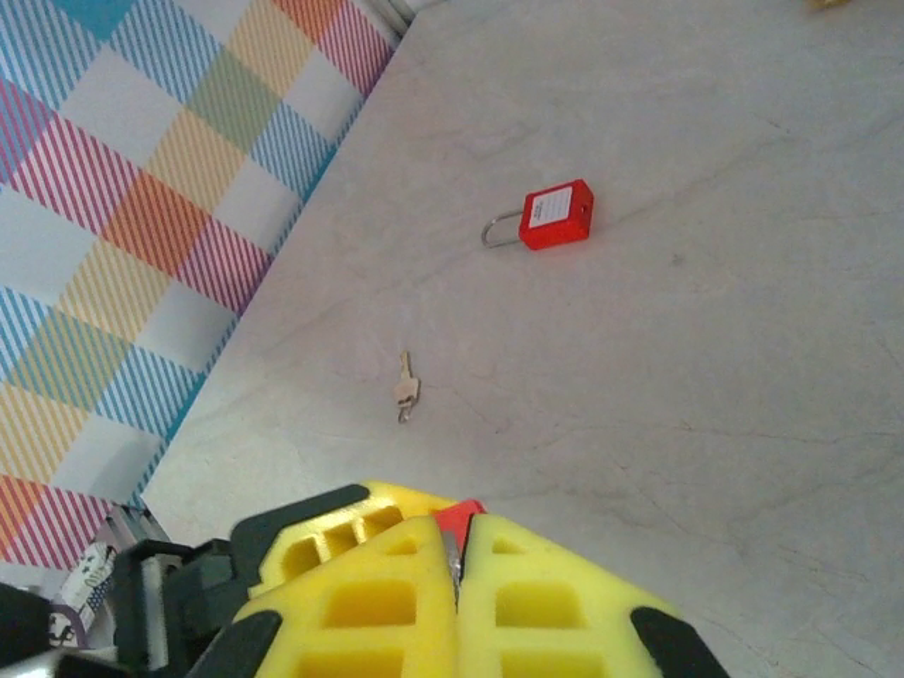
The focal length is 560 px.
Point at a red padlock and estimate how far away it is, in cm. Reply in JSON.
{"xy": [557, 212], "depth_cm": 37.6}
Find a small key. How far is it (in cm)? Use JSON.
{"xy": [406, 391], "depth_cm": 41.8}
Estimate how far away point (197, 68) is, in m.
0.622
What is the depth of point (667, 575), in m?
0.254
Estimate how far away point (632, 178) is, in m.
0.376
